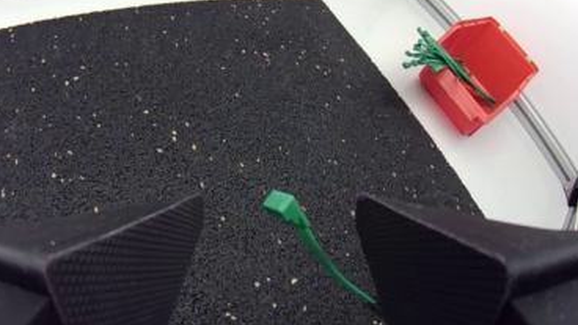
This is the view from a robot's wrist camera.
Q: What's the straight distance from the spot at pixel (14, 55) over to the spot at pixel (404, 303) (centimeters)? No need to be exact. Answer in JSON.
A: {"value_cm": 39}
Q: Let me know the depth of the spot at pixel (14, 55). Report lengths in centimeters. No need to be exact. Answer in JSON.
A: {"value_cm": 28}
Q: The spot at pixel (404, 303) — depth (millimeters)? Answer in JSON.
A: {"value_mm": 79}
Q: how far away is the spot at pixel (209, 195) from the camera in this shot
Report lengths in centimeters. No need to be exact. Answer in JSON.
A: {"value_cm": 30}
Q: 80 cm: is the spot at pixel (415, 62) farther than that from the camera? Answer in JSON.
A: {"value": false}
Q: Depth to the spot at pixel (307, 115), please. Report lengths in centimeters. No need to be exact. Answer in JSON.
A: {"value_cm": 40}
